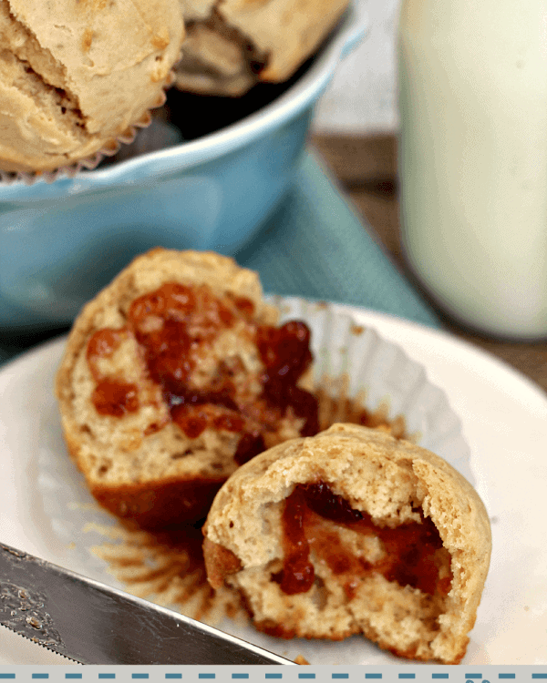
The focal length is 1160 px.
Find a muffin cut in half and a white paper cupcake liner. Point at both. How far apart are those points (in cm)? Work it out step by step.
Muffin cut in half: at (354, 542), depth: about 24.9 cm
White paper cupcake liner: at (163, 570), depth: about 27.0 cm
Difference in the image plane: about 4.4 cm
Depth difference = 27.0 - 24.9 = 2.1 cm
Distance = sqrt(difference in the image plane^2 + depth difference^2) = sqrt(4.4^2 + 2.1^2) = 4.9 cm
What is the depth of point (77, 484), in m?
0.282
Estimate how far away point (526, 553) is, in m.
0.264
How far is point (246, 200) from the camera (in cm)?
32.7
